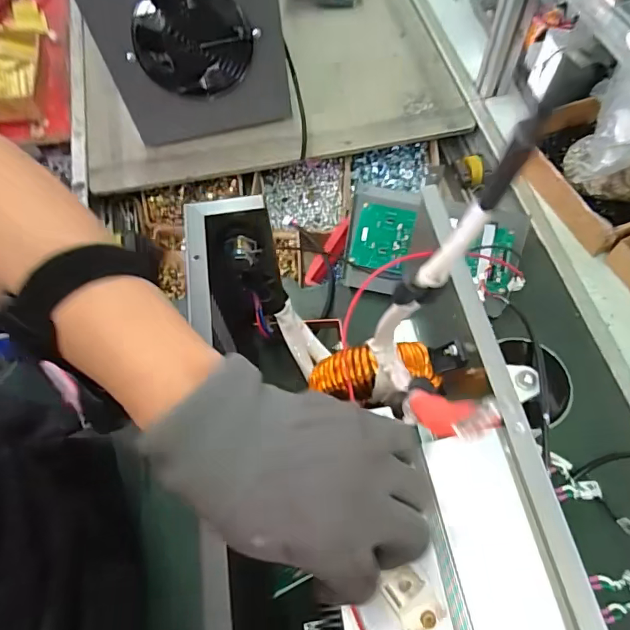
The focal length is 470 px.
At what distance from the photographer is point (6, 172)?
25.5cm

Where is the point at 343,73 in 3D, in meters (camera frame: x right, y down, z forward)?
(0.053, -0.420, 0.868)

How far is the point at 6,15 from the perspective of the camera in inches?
37.22

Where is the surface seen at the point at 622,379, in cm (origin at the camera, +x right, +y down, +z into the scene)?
(37.9, 8.0, 55.6)

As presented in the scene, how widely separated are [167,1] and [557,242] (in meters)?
0.580

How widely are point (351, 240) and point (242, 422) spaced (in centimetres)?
45.8

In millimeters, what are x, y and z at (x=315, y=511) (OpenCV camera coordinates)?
(1, 85, 197)

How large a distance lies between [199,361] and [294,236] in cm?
51.6

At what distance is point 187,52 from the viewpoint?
674 millimetres

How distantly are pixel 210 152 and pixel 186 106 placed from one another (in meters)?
0.072

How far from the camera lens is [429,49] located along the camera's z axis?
86.8 cm

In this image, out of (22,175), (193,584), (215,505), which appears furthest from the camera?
(193,584)

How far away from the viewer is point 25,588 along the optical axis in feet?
0.809

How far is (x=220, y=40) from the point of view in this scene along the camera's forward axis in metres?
0.661

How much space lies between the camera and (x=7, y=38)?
87.8cm

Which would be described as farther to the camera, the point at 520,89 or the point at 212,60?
the point at 520,89

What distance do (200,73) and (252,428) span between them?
2.117 feet

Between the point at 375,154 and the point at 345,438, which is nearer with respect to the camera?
the point at 345,438

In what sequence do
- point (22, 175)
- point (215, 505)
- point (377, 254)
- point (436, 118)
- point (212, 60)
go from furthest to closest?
point (436, 118) → point (212, 60) → point (377, 254) → point (22, 175) → point (215, 505)

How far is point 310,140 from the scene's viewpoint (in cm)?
77.4

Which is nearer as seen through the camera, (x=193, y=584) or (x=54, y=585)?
(x=54, y=585)

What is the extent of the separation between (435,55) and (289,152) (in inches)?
12.63

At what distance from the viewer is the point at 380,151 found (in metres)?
0.827
